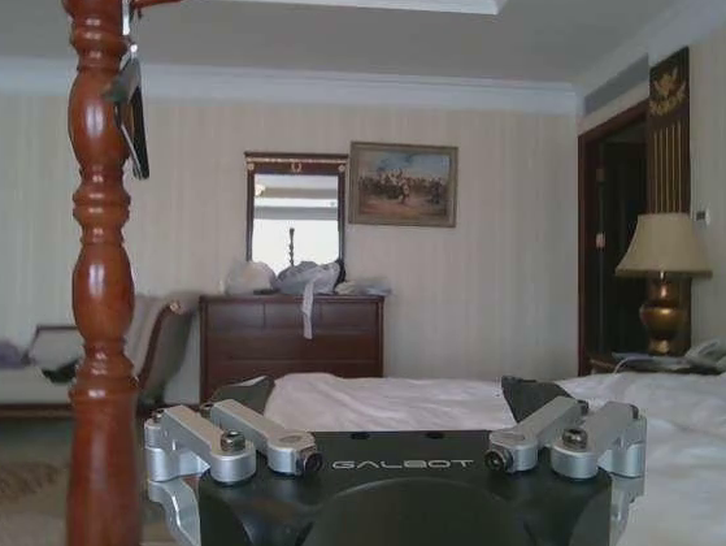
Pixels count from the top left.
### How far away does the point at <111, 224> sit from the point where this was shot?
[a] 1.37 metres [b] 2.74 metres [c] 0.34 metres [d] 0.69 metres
d

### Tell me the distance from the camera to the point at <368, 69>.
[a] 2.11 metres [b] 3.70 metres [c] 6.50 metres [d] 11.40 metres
b

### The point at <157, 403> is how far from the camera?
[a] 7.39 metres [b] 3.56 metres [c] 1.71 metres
b

